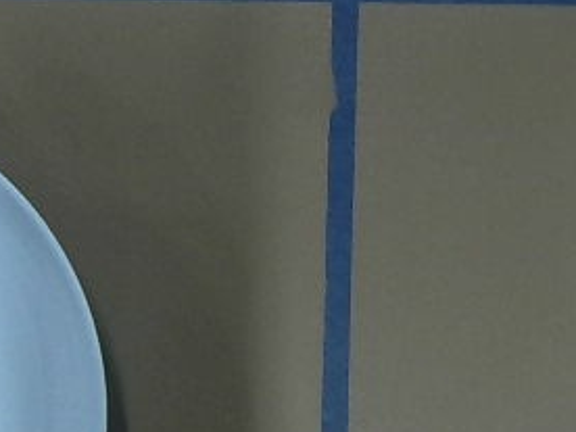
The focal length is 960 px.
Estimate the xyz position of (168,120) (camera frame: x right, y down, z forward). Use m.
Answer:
(-0.045, -0.036, 0.367)

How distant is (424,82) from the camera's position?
0.355m

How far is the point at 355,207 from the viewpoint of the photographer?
36.1 cm

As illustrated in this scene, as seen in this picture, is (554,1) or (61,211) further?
(61,211)

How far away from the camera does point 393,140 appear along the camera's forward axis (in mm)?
358

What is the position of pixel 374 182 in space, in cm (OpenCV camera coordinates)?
(3.2, -1.3, 35.9)

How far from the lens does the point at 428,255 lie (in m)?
0.359

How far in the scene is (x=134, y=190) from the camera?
1.215 feet

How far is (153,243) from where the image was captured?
37.1 cm

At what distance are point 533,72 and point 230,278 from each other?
0.450 ft

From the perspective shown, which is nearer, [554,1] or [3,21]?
[554,1]

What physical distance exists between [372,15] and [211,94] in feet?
0.221

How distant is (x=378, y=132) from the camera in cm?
35.8

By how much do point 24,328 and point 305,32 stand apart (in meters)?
0.153

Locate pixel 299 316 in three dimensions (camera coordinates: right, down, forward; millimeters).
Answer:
(4, 37, 365)

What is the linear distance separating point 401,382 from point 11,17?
0.663 ft

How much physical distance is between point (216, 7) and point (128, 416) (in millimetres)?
158

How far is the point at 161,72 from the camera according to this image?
36.6 cm

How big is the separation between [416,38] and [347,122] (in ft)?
0.133

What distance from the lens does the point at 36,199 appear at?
375mm
